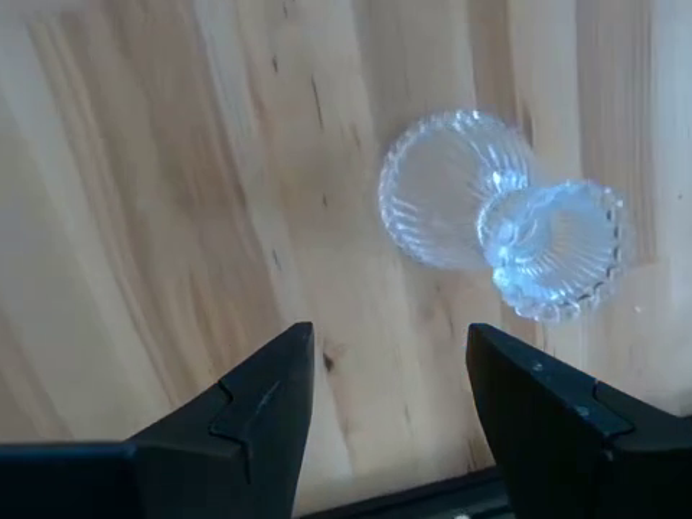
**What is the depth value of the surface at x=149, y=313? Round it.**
The depth is 0.21 meters.

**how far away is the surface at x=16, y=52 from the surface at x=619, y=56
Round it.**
Roughly 0.24 meters.

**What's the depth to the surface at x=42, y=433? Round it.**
I'd estimate 0.22 meters.

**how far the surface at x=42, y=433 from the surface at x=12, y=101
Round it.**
~0.15 meters

